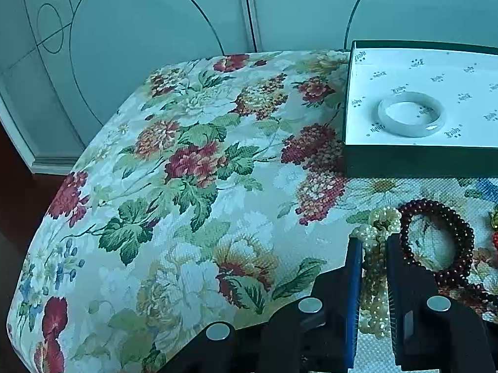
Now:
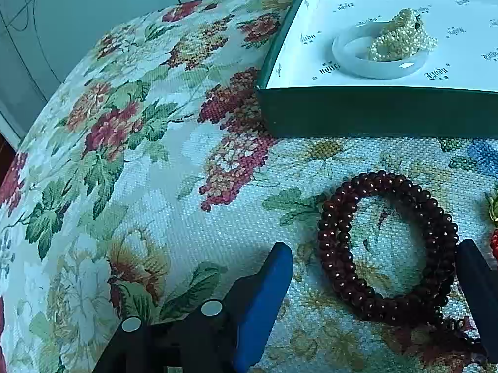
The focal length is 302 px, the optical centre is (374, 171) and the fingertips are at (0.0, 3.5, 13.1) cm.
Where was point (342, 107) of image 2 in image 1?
[395, 158]
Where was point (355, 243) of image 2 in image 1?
[410, 242]
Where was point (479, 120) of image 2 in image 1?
[483, 166]
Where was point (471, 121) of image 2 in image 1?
[478, 166]
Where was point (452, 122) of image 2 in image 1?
[465, 168]
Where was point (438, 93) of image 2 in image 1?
[457, 152]
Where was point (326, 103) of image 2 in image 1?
[385, 156]
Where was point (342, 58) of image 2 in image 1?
[387, 121]
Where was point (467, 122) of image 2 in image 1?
[475, 167]
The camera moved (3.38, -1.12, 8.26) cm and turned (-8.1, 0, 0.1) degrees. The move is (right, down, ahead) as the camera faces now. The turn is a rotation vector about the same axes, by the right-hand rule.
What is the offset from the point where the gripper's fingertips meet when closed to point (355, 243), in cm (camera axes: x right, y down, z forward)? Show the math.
In image 1: (410, 242)
Lens distortion: small
Corrected for the turn = (410, 242) rotated by (8.1, 0, -0.1) degrees = (409, 198)
Shift in x = 409 - 355 = 54 px
Pixels from centre = 409 - 374 = 35 px
Depth = (focal length * move right - pixels from centre * move ahead) / shift = (302 * 3.38 - 35 * 8.26) / 54 = (1020.76 - 289.1) / 54 = 731.66 / 54 = 13.5 cm
Right of the camera = (x - centre x) * depth / focal length = (355 - 374) * 13.5 / 302 = -0.8 cm
Down from the camera = (y - centre y) * depth / focal length = (243 - 171) * 13.5 / 302 = 3.2 cm
From the fingertips = (right, down, depth) - fingertips = (-0.8, 3.2, 13.5) - (0.0, 3.5, 13.1) = (-0.8, -0.3, 0.4) cm
Is that point where the fingertips would close? yes
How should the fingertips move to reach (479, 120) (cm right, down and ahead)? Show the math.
In image 1: (483, 166)
Lens distortion: small
Corrected for the turn = (483, 166) rotated by (8.1, 0, -0.1) degrees = (484, 123)
Shift in x = 484 - 479 = 5 px, too small to triangulate
Estimated depth ~ 15.2 cm
Right of the camera ~ 5.5 cm
Down from the camera ~ -2.7 cm
From the fingertips = (right, down, depth) - fingertips = (5.5, -2.7, 15.2) - (0.0, 3.5, 13.1) = (5.5, -6.2, 2.1) cm
Is that point where the fingertips would close? no
